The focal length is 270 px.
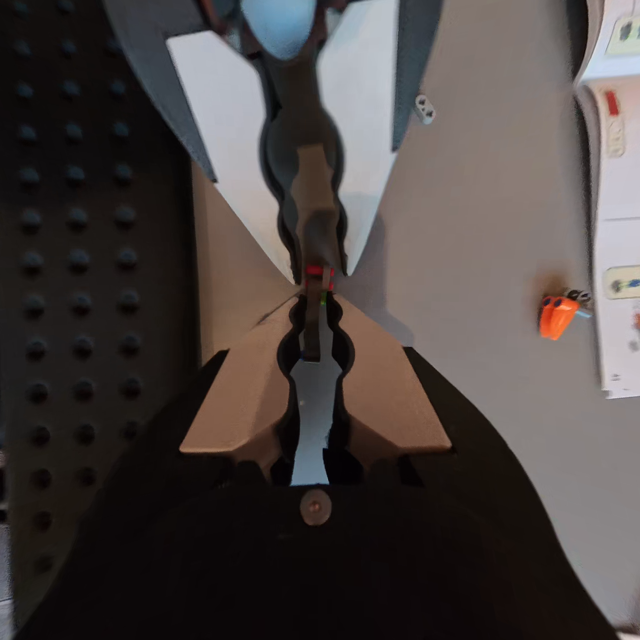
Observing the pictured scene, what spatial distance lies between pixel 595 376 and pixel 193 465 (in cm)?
21.4

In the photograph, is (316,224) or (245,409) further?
(316,224)

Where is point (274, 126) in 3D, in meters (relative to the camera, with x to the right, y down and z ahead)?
(-0.027, -0.115, 0.160)

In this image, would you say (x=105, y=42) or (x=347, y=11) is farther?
(x=105, y=42)

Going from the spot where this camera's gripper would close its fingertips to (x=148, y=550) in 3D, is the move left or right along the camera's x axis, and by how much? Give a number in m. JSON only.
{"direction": "left", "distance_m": 0.027}

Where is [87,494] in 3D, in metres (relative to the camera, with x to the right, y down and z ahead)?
(-0.119, 0.089, 0.138)

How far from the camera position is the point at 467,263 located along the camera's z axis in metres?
0.159

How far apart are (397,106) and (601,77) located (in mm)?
162

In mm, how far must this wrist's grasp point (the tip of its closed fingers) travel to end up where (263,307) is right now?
33

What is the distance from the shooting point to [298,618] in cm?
3.8

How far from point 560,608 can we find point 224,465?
0.063 meters

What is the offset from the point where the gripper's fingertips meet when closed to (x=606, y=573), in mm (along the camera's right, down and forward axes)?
(167, 160, 2)

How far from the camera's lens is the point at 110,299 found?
0.138 metres

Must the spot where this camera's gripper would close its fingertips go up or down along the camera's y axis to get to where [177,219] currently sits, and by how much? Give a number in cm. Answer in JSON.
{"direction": "up", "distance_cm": 4.1}

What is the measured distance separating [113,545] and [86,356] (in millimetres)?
124

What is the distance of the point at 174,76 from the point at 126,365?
126mm

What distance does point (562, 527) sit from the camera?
0.156 meters

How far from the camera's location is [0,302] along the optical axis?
0.453ft

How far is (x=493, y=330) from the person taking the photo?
0.159m

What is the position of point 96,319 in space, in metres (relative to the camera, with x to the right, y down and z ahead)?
(-0.115, 0.000, 0.138)

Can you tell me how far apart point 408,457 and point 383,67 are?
11.7cm

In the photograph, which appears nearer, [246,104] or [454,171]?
[246,104]

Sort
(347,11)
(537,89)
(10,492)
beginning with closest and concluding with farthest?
(347,11) < (10,492) < (537,89)

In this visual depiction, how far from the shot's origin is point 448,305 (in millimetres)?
159

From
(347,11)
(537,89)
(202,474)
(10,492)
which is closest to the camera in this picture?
(202,474)

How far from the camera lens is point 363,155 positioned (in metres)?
0.105

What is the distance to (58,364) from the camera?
0.138 metres
